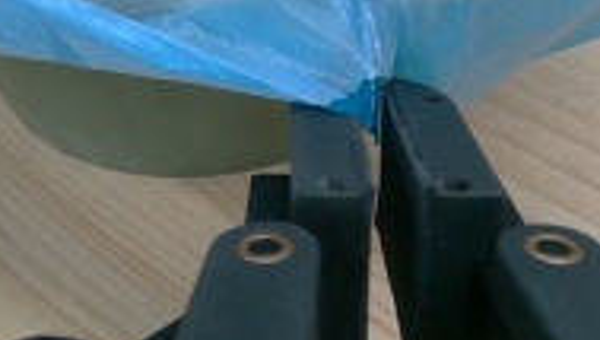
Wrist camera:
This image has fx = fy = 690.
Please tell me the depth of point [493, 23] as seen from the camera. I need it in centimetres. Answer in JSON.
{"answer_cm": 10.9}
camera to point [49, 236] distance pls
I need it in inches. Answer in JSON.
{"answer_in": 7.3}
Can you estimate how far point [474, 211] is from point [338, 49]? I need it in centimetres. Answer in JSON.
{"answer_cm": 3.7}
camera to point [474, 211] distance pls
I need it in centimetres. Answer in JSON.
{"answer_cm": 7.6}
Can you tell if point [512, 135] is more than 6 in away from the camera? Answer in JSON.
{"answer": true}
